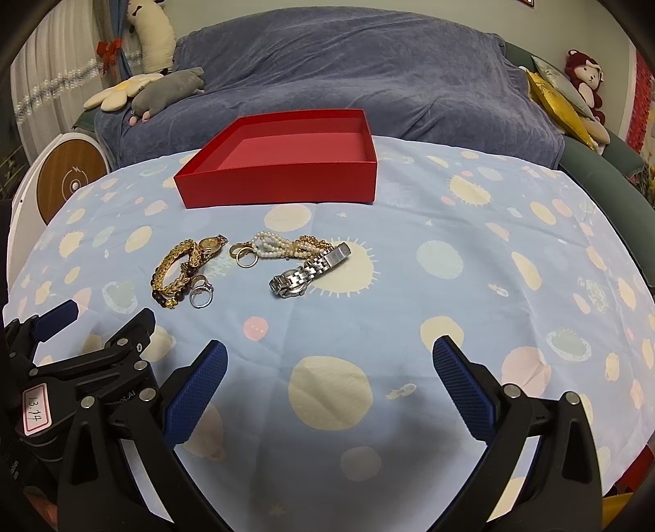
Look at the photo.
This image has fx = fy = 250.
The spot at pixel (x=383, y=361) appears at a camera distance of 16 centimetres.
The distance from the camera to the spot at pixel (x=371, y=424) comes out to 13 centimetres.
Checking the spot at pixel (x=281, y=348) against the spot at pixel (x=198, y=287), the one with less depth is the spot at pixel (x=281, y=348).
From the lens, the spot at pixel (x=291, y=385) is about 15 centimetres away.
From the viewpoint of this photo, the spot at pixel (x=148, y=195) is 32 centimetres away.
